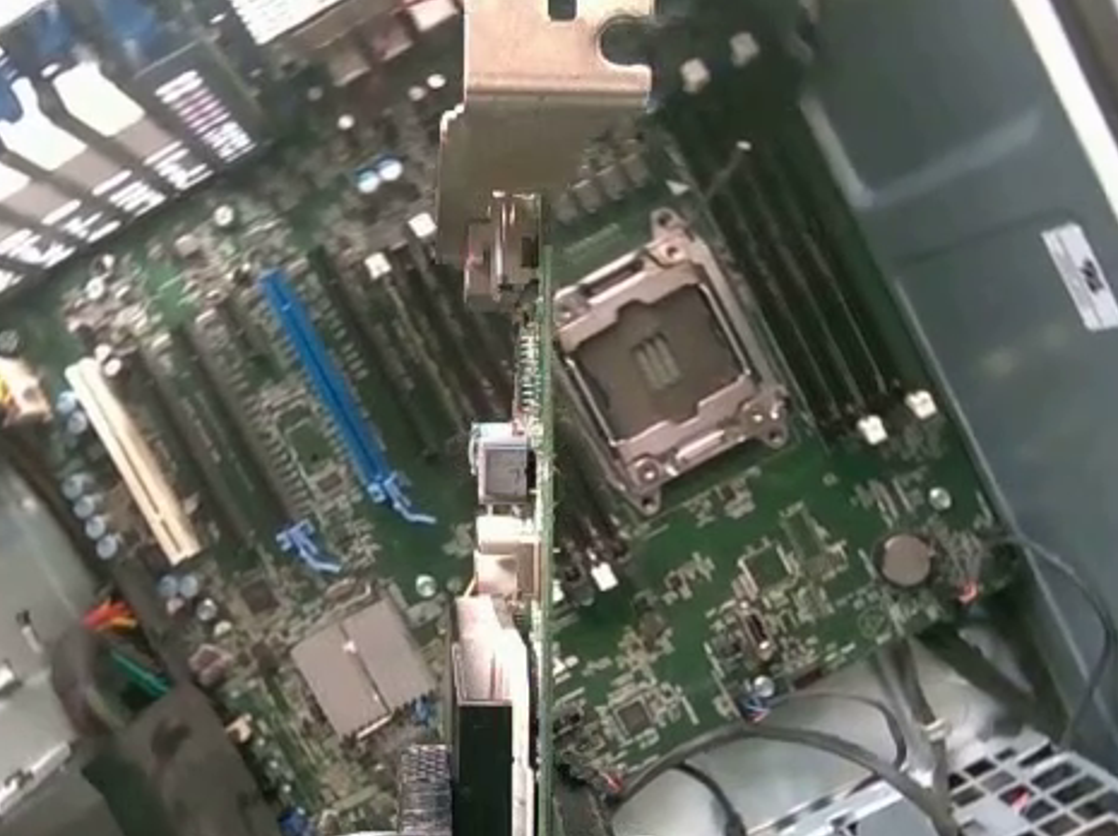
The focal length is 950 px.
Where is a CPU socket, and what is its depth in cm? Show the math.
Pixel: (672, 373)
Edge pixels: (611, 265), (711, 460)
Size in pixels = √((711 − 611)² + (460 − 265)²) = 219 px
Real size ≈ 8.4 cm
Distance = focal length × real size / size in pixels = 950 × 8.4 / 219 = 36.4 cm
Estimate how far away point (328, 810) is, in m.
0.39
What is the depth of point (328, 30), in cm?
33.7
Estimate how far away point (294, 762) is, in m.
0.39
